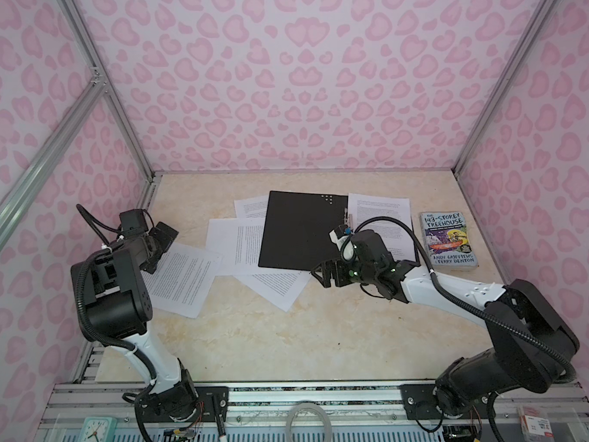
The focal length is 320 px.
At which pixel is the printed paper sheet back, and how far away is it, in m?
(248, 208), 1.129 m
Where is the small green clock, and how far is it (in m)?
(94, 428), 0.702 m
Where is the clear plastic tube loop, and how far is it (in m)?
(293, 412), 0.742 m
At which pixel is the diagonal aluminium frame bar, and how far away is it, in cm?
(49, 151), 73.2 cm
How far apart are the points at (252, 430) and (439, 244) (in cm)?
72.0
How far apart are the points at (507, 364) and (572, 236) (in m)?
0.523
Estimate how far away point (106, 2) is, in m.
0.822
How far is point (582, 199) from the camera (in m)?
0.764
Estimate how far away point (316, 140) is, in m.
1.167
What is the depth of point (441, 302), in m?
0.568
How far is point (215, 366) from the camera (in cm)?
81.3
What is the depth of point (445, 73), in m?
0.978
